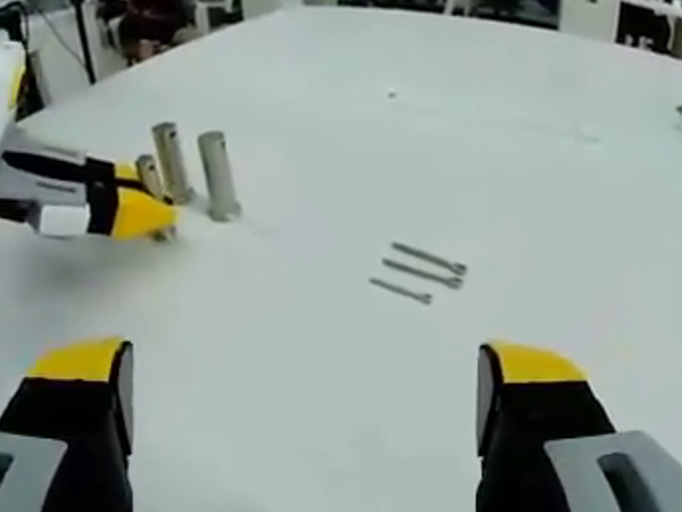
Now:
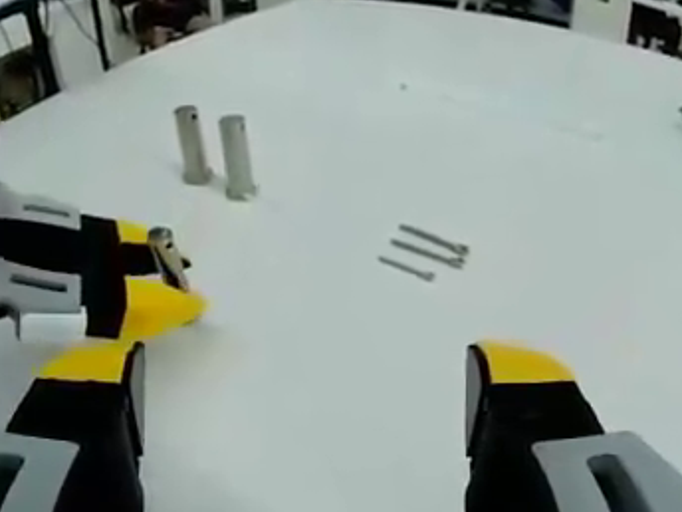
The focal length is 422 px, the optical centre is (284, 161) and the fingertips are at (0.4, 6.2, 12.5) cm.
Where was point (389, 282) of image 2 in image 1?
[382, 304]
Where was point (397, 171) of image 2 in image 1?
[387, 185]
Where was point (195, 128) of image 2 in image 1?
[174, 146]
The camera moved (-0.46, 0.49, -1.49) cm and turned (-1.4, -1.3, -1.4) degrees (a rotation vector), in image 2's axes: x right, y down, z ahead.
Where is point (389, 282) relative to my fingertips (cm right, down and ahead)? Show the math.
In image 1: (382, 304)
Lens distortion: too large to triangulate
Depth by eye ≈ 24.2 cm
Right of the camera ≈ 6.4 cm
Down from the camera ≈ 7.3 cm
From the fingertips = (right, down, depth) − fingertips = (6.4, 7.3, 24.2) − (0.4, 6.2, 12.5) = (6.0, 1.1, 11.7) cm
Between the fingers? no
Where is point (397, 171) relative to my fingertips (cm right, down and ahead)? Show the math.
In image 1: (387, 185)
Lens distortion: small
Corrected for the turn = (387, 185) rotated by (1.4, 1.3, 1.4) degrees = (397, 177)
Parallax in y = 177 − 171 = 6 px, too small to triangulate
Depth by eye ≈ 34.7 cm
Right of the camera ≈ 9.5 cm
Down from the camera ≈ 0.9 cm
From the fingertips = (right, down, depth) − fingertips = (9.5, 0.9, 34.7) − (0.4, 6.2, 12.5) = (9.1, -5.3, 22.2) cm
Between the fingers? no
